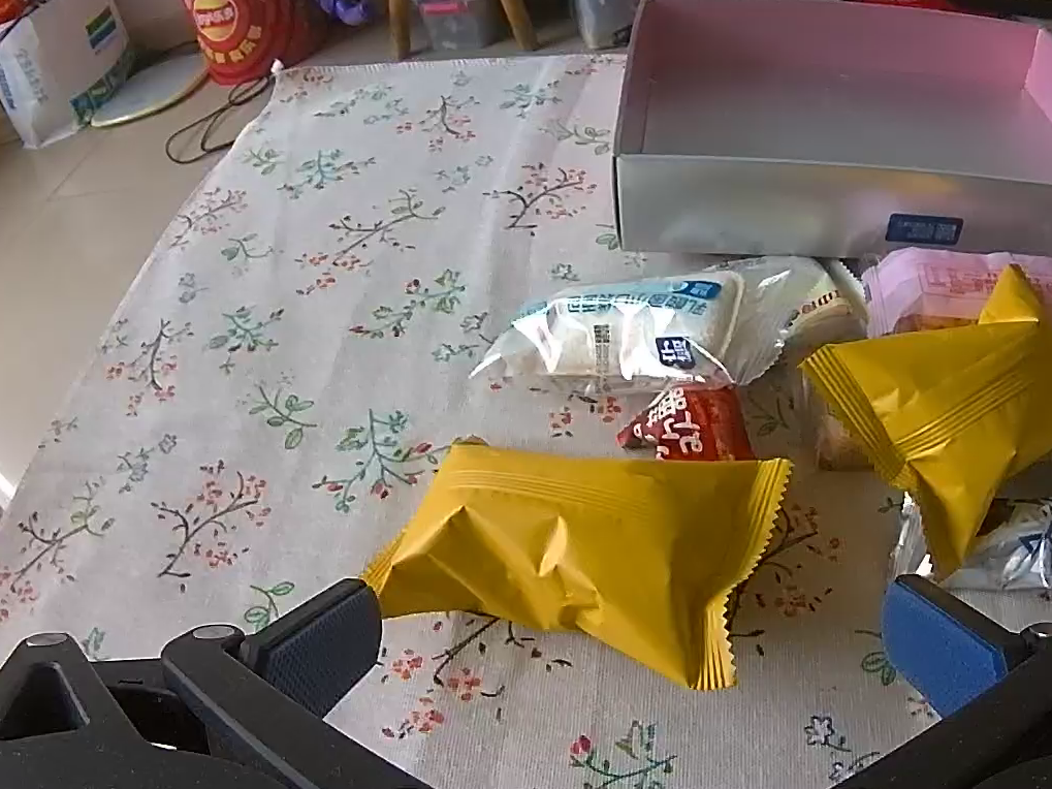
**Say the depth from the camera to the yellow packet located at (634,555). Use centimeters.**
18.9 cm

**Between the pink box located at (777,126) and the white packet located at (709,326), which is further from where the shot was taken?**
The pink box

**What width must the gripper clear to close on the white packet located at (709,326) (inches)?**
1.4 in

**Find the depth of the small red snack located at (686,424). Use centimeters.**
22.8 cm

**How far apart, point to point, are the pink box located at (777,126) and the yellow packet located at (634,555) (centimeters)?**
27.3 cm

